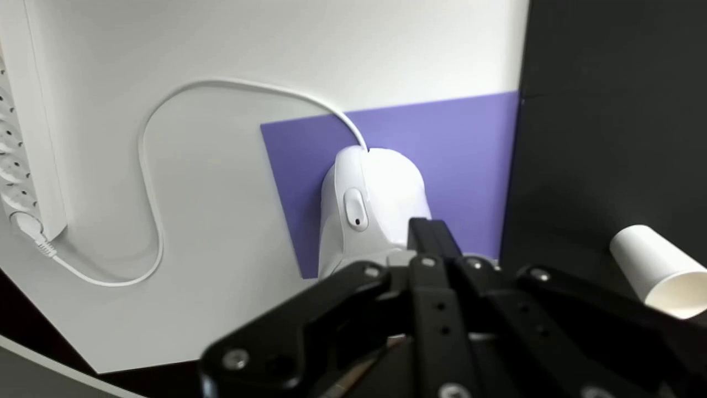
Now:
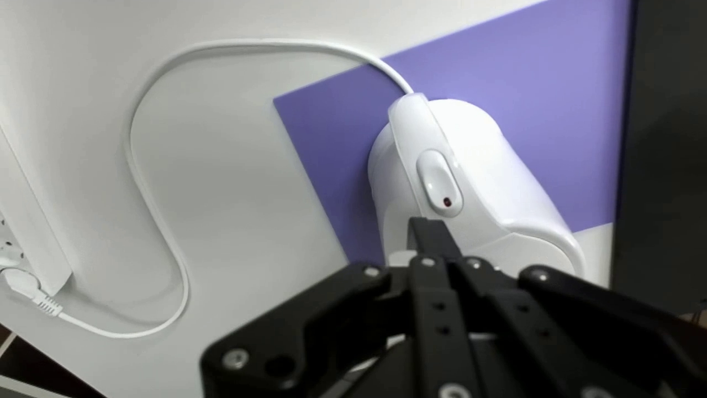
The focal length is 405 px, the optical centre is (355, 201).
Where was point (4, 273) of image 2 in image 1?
[16, 216]
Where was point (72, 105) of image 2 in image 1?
[106, 99]
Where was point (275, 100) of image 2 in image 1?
[261, 126]
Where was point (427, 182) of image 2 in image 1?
[347, 208]
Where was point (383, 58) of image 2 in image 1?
[345, 112]
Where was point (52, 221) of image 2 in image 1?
[62, 181]
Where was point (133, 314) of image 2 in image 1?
[109, 269]
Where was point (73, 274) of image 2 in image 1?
[67, 226]
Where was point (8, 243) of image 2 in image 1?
[23, 192]
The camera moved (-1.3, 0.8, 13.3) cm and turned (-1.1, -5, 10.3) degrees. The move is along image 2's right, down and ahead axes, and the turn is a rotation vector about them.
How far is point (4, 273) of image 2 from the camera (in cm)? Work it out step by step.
Same point in image 1: (16, 216)
Lens distortion: small
With the camera's turn undone = (16, 216) rotated by (1.1, 5, -10.3) degrees = (79, 261)
Parallax in x = 79 - 4 = 75 px
Pixels from centre = 79 - 355 = -276 px
Depth = (focal length × move right - pixels from centre × move ahead) / parallax = (405 × (-1.3) - (-276) × 13.3) / 75 = (-526.5 - (-3670.8)) / 75 = 3144.3 / 75 = 41.9 cm
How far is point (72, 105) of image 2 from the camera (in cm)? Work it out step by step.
Same point in image 1: (106, 99)
Lens distortion: small
With the camera's turn undone = (106, 99) rotated by (1.1, 5, -10.3) degrees = (137, 137)
Parallax in x = 137 - 72 = 65 px
Pixels from centre = 137 - 355 = -218 px
Depth = (focal length × move right - pixels from centre × move ahead) / parallax = (405 × (-1.3) - (-218) × 13.3) / 65 = (-526.5 - (-2899.4)) / 65 = 2372.9 / 65 = 36.5 cm
